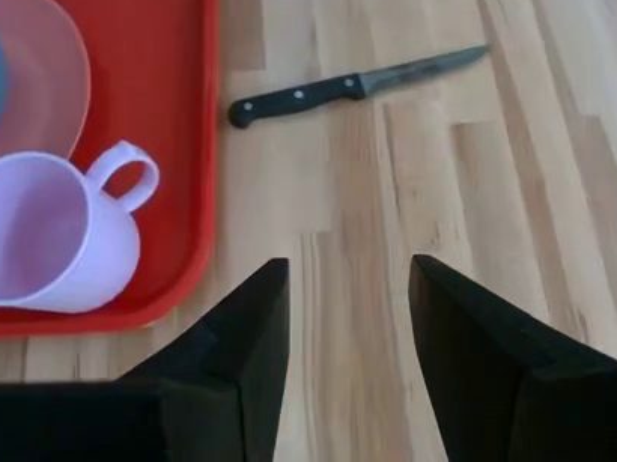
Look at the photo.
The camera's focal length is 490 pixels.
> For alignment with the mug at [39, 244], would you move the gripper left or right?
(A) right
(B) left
(B) left
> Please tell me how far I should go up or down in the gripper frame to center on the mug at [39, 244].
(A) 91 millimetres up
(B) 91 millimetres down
(B) 91 millimetres down
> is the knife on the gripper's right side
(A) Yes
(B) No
(A) Yes
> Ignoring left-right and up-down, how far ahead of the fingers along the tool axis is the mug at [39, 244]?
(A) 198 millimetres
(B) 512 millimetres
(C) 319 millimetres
(A) 198 millimetres
